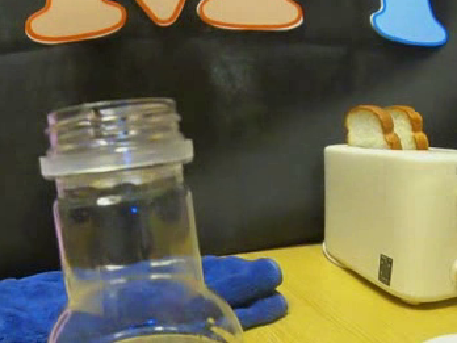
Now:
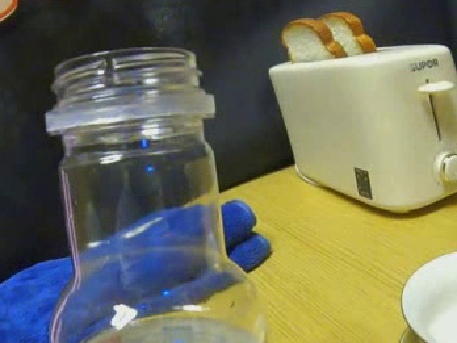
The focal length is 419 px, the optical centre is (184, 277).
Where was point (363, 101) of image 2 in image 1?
[403, 194]
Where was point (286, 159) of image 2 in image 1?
[317, 235]
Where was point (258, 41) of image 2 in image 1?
[321, 118]
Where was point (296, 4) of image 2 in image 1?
[366, 89]
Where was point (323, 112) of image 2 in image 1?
[364, 197]
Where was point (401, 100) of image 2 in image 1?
[438, 199]
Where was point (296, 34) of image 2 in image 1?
[360, 119]
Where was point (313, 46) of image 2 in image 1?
[373, 134]
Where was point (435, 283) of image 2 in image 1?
out of view
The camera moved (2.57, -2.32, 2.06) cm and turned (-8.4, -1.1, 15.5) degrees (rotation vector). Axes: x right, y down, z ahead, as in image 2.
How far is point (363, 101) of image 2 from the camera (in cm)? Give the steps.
Match in image 1: (403, 194)
Lens distortion: too large to triangulate
Depth by eye ≈ 28.2 cm
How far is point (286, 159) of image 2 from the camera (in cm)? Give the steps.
Match in image 1: (317, 235)
Lens distortion: too large to triangulate
Depth by eye ≈ 54.3 cm
